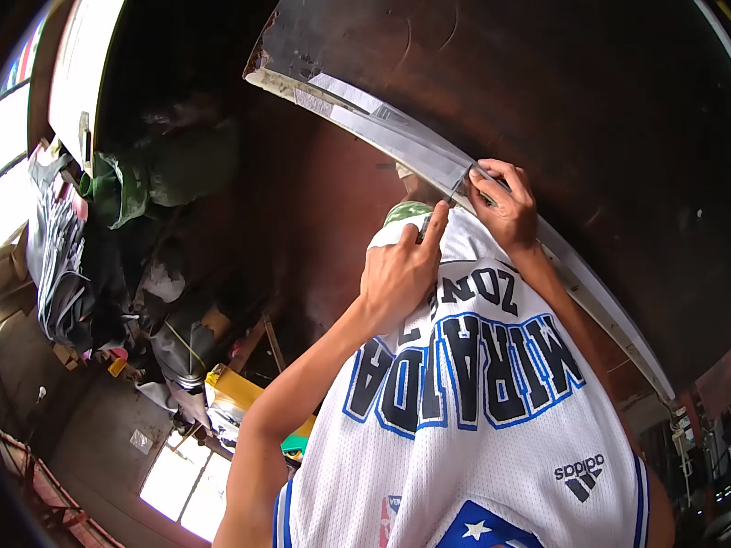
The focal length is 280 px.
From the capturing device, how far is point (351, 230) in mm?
1443

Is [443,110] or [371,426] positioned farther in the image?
[443,110]

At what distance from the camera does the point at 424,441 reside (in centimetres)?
15.8

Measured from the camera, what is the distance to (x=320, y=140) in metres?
1.167

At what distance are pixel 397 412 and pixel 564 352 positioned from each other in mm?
172

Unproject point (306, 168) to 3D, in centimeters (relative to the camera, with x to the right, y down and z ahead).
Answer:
(-28.7, -49.9, 125.8)

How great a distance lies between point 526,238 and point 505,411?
0.239 meters

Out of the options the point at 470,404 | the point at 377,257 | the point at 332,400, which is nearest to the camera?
the point at 470,404

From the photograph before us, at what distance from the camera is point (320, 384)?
0.990 feet

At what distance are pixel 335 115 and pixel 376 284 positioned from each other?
0.779 ft

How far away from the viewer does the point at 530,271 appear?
0.332 m

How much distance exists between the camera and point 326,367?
0.305 m

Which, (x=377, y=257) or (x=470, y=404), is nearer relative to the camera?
(x=470, y=404)

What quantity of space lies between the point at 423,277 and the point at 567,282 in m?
0.348

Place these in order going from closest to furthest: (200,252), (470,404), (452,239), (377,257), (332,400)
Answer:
1. (470,404)
2. (332,400)
3. (377,257)
4. (452,239)
5. (200,252)

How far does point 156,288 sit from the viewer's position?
1.859 m

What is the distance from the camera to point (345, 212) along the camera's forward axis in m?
1.387

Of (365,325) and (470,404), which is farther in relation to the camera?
(365,325)

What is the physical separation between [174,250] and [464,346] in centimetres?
198.8

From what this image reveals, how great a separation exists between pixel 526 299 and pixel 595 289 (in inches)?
8.16

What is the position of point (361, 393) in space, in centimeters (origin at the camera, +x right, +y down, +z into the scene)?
(-0.5, 10.8, 24.0)

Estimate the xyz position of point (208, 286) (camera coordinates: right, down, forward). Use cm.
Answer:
(-94.6, 7.0, 149.5)

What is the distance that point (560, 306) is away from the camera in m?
0.312
